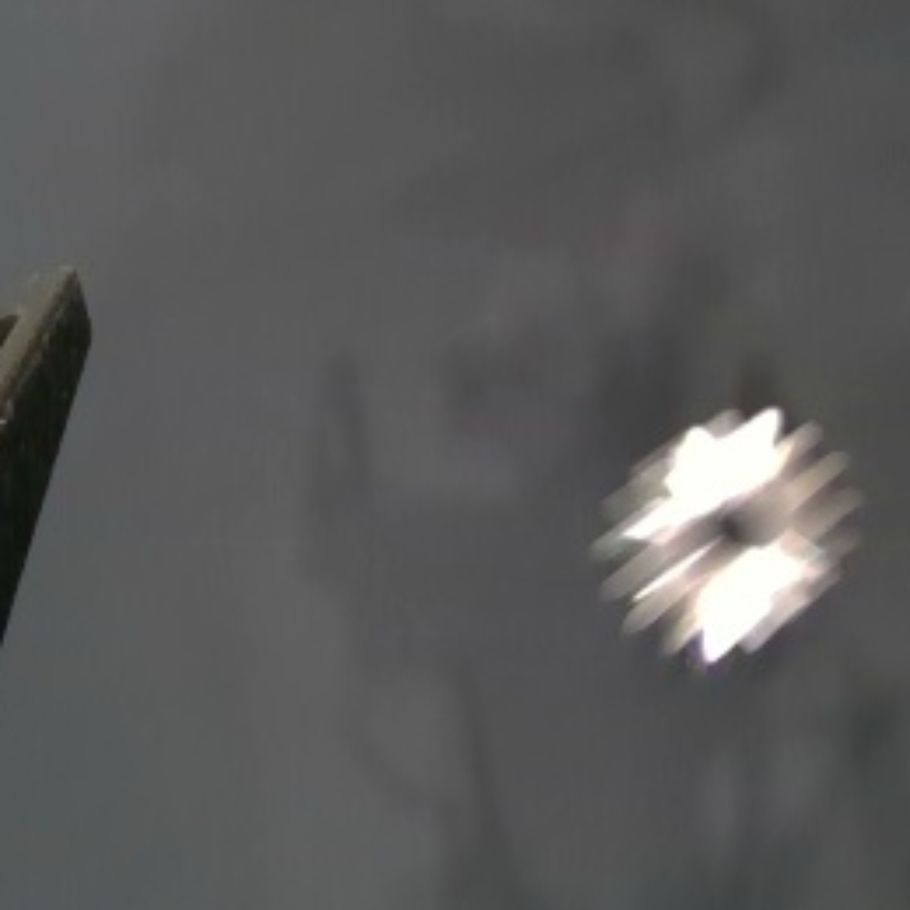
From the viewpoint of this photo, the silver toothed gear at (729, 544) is 12 in away.
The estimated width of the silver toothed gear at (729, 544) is 3 in.
